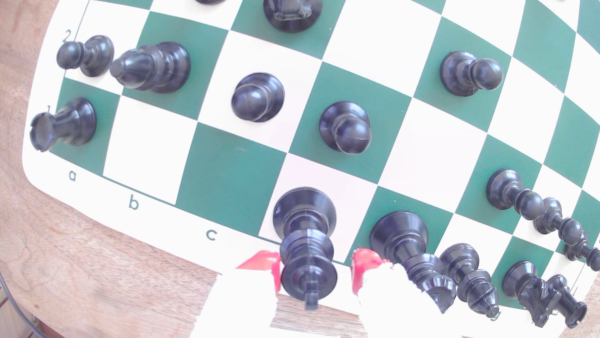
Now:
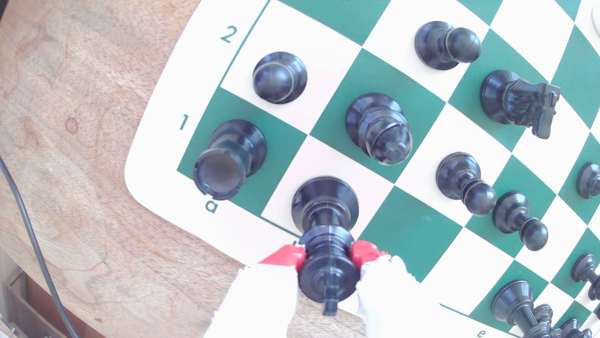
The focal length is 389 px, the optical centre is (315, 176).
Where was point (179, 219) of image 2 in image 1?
[57, 194]
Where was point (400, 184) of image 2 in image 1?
[206, 119]
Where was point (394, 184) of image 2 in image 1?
[200, 121]
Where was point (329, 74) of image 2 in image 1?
[131, 39]
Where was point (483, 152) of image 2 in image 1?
[291, 66]
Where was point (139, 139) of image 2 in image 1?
[28, 134]
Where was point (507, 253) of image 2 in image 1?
[369, 180]
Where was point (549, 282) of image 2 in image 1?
[460, 214]
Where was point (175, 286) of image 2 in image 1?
[69, 258]
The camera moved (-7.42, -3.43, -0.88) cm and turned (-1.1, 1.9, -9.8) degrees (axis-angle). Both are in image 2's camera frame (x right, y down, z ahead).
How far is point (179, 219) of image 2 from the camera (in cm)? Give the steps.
In image 1: (57, 194)
Lens distortion: too large to triangulate
Estimated depth ≈ 15.3 cm
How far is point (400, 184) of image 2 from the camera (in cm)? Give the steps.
In image 1: (206, 119)
Lens distortion: small
Without the rotation = (206, 119) rotated by (1.1, -1.9, 9.8) degrees = (204, 92)
Parallax in x = 204 - 400 = -196 px
Pixels from centre = 204 - 315 = -111 px
Depth = (focal length × move right - pixels from centre × move ahead) / parallax = (389 × (-7.42) - (-111) × (-0.88)) / (-196) = (-2886.38 - 97.68) / (-196) = -2984.06 / (-196) = 15.2 cm
